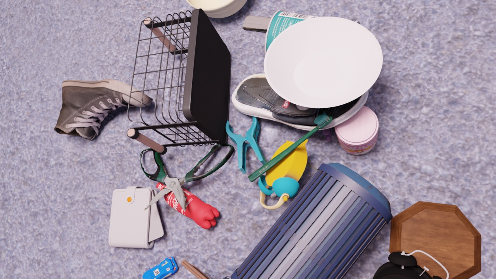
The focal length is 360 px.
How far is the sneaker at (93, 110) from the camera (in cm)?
76.2
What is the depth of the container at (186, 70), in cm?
66.7
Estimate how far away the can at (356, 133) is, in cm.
58.8
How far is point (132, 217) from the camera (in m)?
0.67
